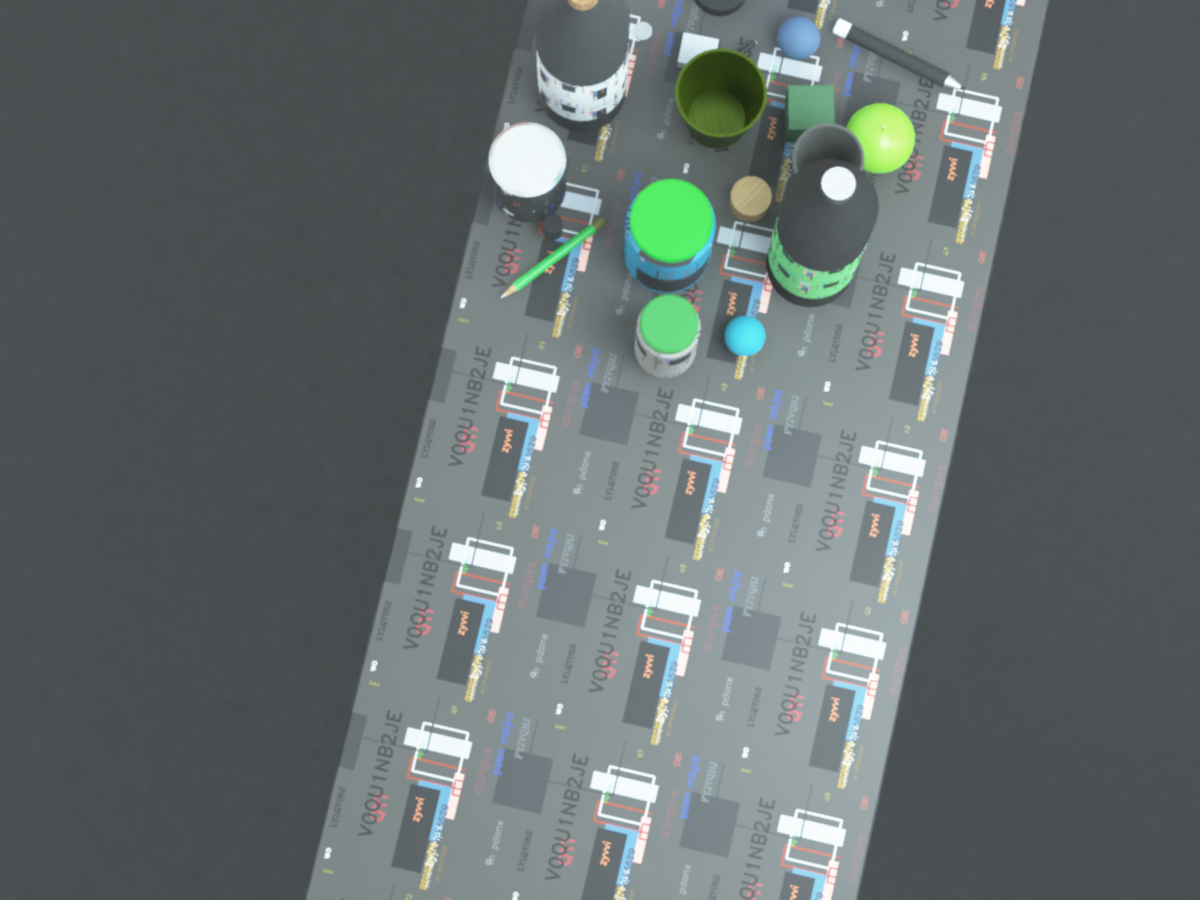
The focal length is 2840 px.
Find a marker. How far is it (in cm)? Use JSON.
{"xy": [895, 55], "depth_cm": 284.7}
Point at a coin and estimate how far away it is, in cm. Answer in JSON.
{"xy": [642, 31], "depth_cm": 286.3}
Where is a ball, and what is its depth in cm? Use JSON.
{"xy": [745, 335], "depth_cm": 277.3}
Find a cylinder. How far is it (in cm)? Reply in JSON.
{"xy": [750, 198], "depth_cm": 281.2}
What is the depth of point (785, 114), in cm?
284.8
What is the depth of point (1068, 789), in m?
3.60
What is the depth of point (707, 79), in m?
2.82
